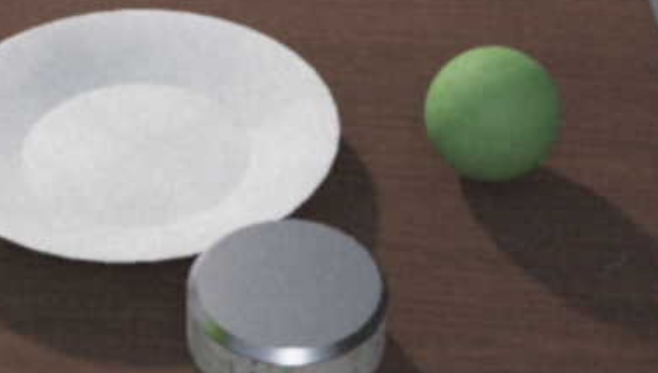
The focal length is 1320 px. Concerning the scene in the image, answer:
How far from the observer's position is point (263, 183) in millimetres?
643

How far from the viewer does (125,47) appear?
71.6 cm

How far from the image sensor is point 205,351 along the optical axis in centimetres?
54.4

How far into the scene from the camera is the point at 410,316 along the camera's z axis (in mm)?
592

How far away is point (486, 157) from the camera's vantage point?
0.630m

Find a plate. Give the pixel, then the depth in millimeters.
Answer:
[132, 134], 674 millimeters

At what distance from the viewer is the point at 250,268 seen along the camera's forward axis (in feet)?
1.836

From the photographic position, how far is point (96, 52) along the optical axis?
0.712 metres

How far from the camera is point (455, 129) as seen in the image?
2.067 ft

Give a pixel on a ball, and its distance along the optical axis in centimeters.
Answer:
(492, 113), 62.2 centimeters
